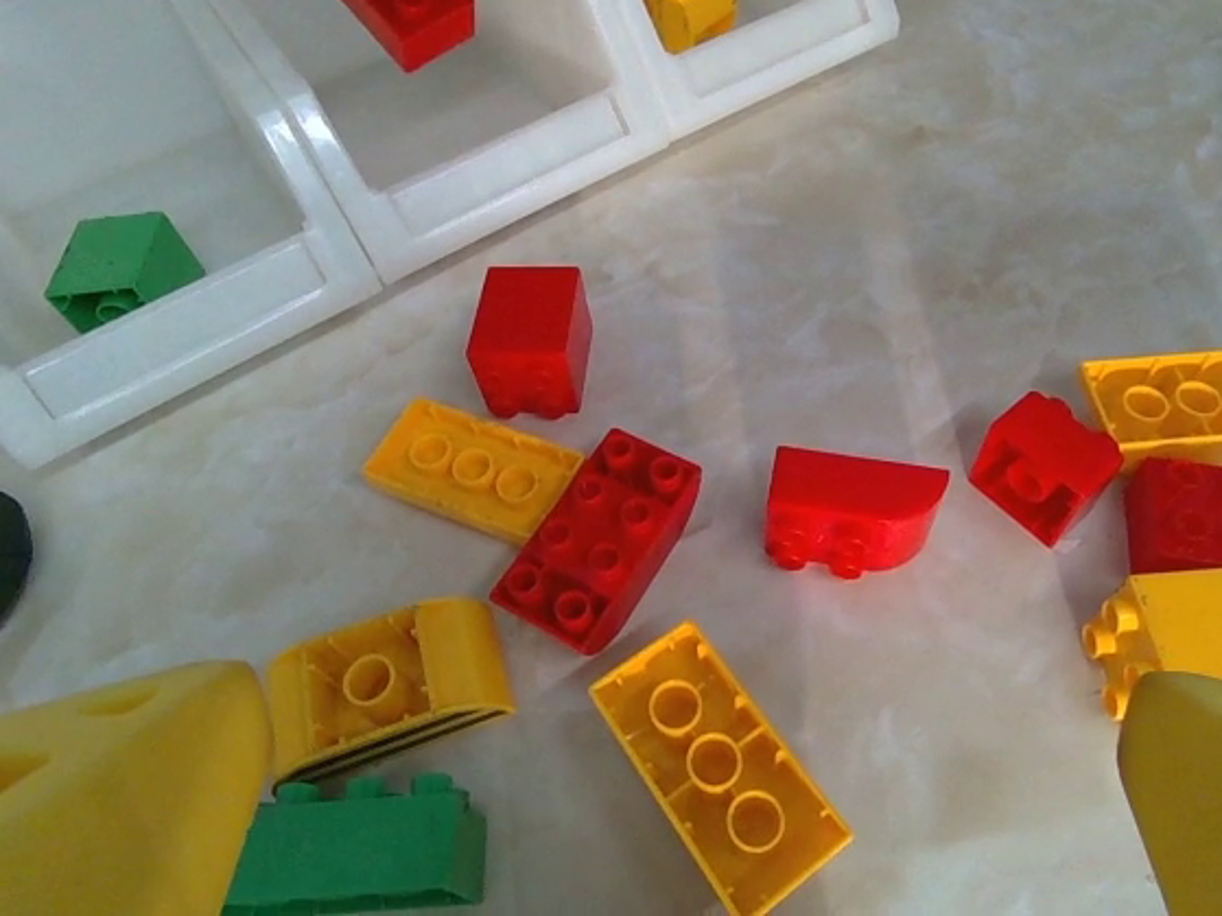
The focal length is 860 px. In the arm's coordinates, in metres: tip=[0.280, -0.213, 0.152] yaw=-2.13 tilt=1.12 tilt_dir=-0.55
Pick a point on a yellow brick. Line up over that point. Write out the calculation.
Yellow brick: at (718, 764)
Spot straight below the gripper: (704, 889)
Gap right in the image ≈ 0.003 m
Gap up in the image ≈ 0.027 m
Image right, in the arm's axes = (cos(yaw), sin(yaw)) = (cos(-2.13), sin(-2.13)) = (-0.531, -0.848)
Image up, in the arm's axes = (-sin(yaw), cos(yaw)) = (0.848, -0.531)
Move = gap right × image right + gap up × image up = 0.003 × (-0.531, -0.848) + 0.027 × (0.848, -0.531) = (0.021, -0.017) m
New position = tip + move = (0.280, -0.213) + (0.021, -0.017) = (0.301, -0.230) m
Distance to move = √(0.021² + (-0.017)²) = 0.027 m
Lined up to begin with (within 0.02 m)? 0.027 ≥ 0.02, so no
